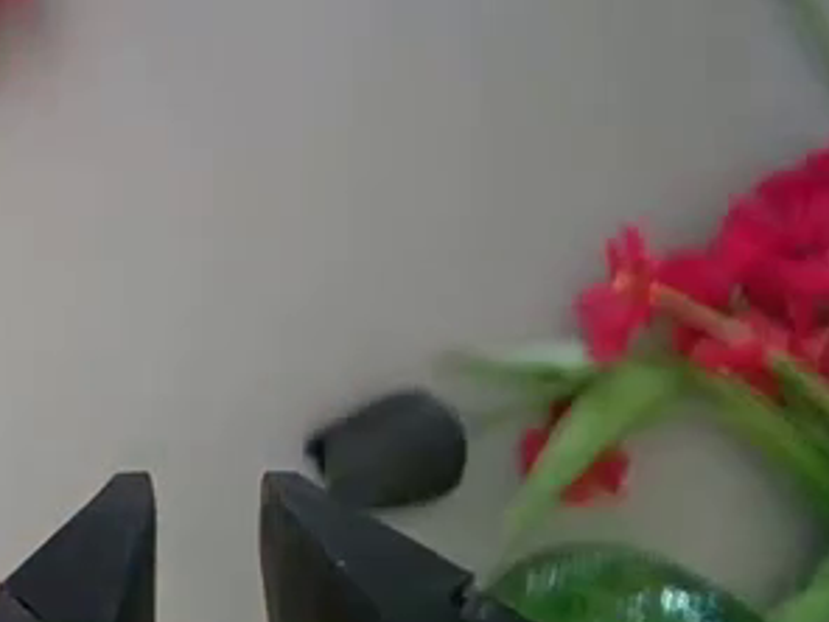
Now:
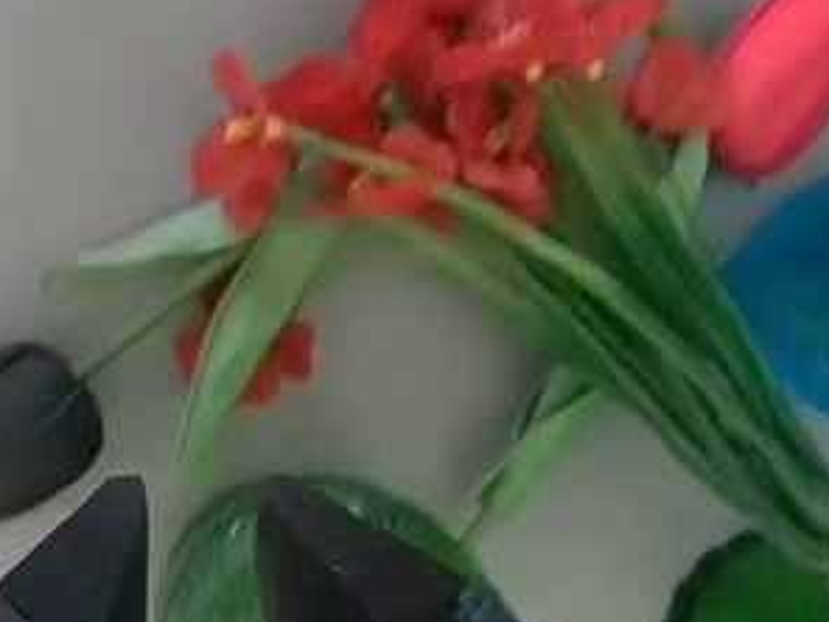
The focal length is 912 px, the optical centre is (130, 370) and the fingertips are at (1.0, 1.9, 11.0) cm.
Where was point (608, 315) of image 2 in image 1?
out of view
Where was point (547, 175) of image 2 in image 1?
out of view
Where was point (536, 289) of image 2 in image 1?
out of view
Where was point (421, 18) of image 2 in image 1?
[769, 248]
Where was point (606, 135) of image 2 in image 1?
out of view
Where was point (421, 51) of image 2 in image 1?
[767, 268]
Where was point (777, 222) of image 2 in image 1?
out of view
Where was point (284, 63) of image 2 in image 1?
[658, 251]
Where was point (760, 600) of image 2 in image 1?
out of view
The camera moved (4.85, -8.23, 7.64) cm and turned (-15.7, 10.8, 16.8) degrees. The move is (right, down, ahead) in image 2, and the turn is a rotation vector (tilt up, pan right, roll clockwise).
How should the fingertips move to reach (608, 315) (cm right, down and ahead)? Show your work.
Match in image 1: out of view, so can't triangulate
Depth ≈ 19.5 cm
Right of the camera = (x - centre x) * depth / focal length = (608 - 130) * 19.5 / 912 = 10.2 cm
Down from the camera = (y - centre y) * depth / focal length = (315 - 370) * 19.5 / 912 = -1.2 cm
Offset = (right, down, depth) - fingertips = (10.2, -1.2, 19.5) - (1.0, 1.9, 11.0) = (9.2, -3.1, 8.5) cm
Between the fingers? no
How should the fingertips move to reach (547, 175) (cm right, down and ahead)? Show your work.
Match in image 1: out of view, so can't triangulate
Depth ≈ 19.2 cm
Right of the camera ≈ 8.9 cm
Down from the camera ≈ -4.2 cm
Offset = (right, down, depth) - fingertips = (8.9, -4.2, 19.2) - (1.0, 1.9, 11.0) = (7.9, -6.1, 8.2) cm
Between the fingers? no
